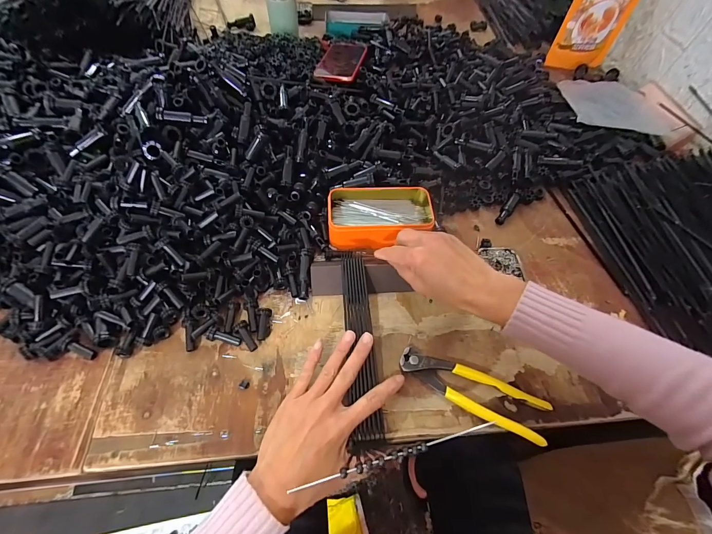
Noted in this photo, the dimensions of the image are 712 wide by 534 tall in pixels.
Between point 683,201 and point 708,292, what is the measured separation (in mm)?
139

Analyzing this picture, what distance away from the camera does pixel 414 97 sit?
22.79 inches

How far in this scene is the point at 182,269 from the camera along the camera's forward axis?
1.287 feet

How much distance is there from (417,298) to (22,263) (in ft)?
1.573

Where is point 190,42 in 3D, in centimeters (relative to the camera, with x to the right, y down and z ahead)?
(-29.5, -40.0, 58.5)

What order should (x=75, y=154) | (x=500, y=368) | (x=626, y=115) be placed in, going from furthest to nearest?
(x=626, y=115) → (x=75, y=154) → (x=500, y=368)

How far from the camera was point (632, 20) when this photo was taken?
2.137ft

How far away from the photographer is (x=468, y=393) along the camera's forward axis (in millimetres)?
377

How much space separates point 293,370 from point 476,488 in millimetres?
264

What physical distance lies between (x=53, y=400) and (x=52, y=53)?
0.666 m

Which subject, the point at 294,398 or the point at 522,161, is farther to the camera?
the point at 522,161

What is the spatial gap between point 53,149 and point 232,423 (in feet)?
1.397

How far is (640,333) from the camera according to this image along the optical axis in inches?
11.45

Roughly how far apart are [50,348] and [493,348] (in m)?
0.506

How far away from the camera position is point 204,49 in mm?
591

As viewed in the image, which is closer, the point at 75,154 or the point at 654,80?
the point at 75,154

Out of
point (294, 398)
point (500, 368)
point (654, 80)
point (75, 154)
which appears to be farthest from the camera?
point (654, 80)

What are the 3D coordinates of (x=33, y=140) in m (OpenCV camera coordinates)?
(-0.425, -0.167, 0.433)

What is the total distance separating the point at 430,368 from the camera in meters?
0.377

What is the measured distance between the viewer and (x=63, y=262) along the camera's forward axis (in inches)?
15.00

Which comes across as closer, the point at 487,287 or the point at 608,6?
the point at 487,287

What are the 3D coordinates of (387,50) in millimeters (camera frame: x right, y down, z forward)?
(69, -473, 715)

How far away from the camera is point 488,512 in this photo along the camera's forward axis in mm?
388
